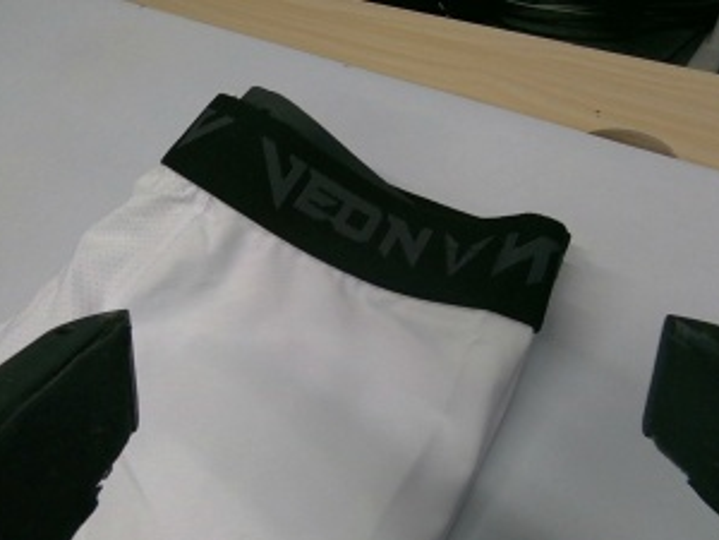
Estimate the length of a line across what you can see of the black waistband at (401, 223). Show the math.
Physical span ≈ 13.9 cm
Endpoints: (190, 129), (549, 290)
Apparent span = √((549 − 190)² + (290 − 129)²) = 393 px
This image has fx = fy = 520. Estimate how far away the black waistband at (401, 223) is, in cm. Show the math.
Depth = focal length × physical span ÷ apparent span = 520 × 13.9 ÷ 393 = 18.4 cm
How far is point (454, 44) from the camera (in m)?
0.325
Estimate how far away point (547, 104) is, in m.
0.277
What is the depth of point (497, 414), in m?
0.156
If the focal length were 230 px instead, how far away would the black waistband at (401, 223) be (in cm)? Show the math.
Depth = focal length × physical span ÷ apparent span = 230 × 13.9 ÷ 393 = 8.1 cm
